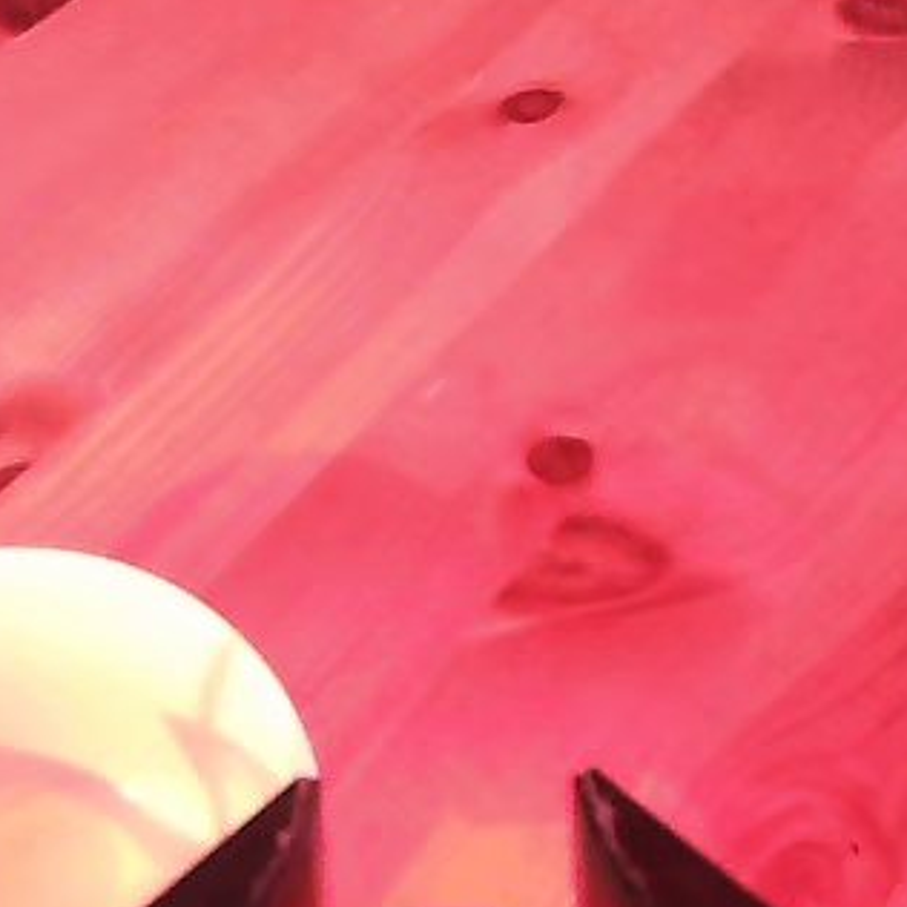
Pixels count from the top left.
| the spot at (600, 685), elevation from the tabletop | 0.0 cm |
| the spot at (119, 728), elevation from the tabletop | 4.1 cm |
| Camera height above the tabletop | 23.9 cm |
